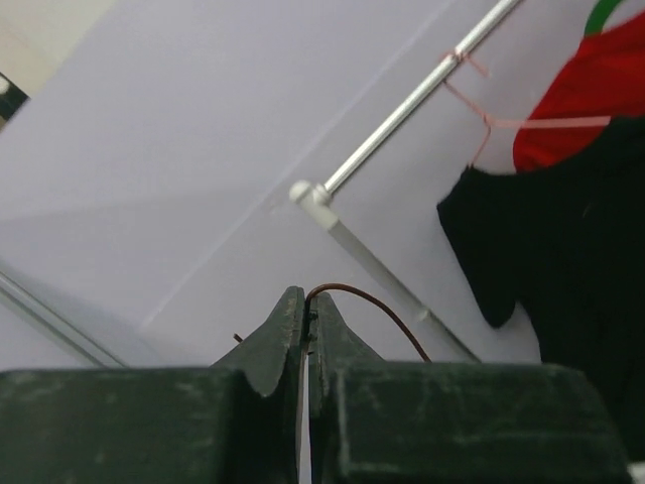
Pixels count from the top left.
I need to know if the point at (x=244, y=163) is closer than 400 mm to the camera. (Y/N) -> N.
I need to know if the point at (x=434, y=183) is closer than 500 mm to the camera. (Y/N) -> N.
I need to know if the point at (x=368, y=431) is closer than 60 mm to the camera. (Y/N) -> Y.
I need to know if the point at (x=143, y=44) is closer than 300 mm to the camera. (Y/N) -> N.
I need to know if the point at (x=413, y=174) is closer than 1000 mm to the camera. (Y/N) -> Y.
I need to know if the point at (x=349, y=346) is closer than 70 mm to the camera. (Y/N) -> N.
